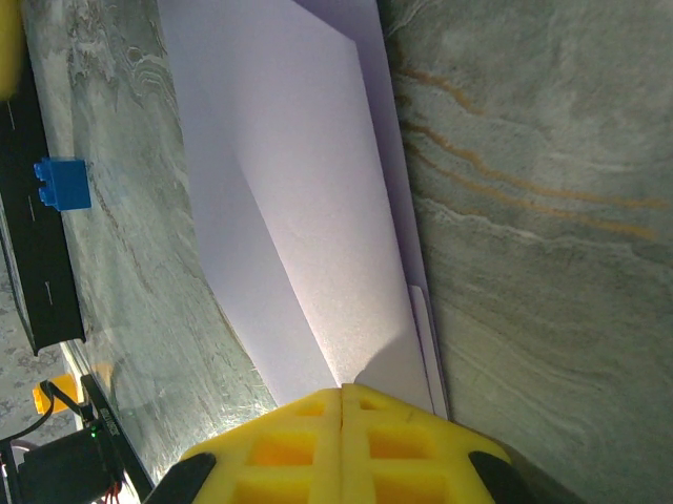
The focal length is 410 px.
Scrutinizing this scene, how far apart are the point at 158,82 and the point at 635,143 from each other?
0.152 meters

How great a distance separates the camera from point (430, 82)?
0.216ft

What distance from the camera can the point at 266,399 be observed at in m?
0.131

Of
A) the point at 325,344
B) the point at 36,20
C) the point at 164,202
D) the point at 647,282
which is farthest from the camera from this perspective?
the point at 36,20

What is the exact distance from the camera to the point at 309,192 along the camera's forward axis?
88mm

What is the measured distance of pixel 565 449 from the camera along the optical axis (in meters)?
0.060

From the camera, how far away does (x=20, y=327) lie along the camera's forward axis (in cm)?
56.7

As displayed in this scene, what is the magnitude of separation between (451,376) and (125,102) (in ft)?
0.597

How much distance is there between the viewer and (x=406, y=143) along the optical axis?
0.235 ft

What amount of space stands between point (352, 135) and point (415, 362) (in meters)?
0.044

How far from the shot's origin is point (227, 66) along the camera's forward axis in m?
0.104

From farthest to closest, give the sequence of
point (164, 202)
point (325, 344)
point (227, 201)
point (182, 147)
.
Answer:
1. point (164, 202)
2. point (182, 147)
3. point (227, 201)
4. point (325, 344)

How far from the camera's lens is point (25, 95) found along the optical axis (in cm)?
35.2

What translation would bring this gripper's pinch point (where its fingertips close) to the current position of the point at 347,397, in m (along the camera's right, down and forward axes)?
(0.001, -0.006, -0.010)

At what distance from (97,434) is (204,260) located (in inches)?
12.46

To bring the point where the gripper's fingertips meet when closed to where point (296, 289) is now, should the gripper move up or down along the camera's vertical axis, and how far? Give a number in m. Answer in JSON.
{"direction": "up", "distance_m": 0.026}

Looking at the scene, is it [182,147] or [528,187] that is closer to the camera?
[528,187]

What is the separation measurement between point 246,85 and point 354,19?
37mm

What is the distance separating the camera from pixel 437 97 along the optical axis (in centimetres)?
6.5

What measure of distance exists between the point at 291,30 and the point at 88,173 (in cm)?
23.9

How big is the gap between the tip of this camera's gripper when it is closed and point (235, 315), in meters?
0.054

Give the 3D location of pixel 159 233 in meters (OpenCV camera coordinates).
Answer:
(-0.079, -0.008, 0.181)

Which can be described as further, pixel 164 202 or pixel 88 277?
pixel 88 277

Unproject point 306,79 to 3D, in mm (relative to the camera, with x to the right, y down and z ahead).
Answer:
(-6, -34, 81)

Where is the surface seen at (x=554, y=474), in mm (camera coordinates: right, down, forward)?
(33, 34, 62)

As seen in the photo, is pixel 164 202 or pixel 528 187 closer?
pixel 528 187

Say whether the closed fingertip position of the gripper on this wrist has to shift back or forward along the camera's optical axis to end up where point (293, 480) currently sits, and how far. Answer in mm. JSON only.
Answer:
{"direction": "back", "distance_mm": 35}
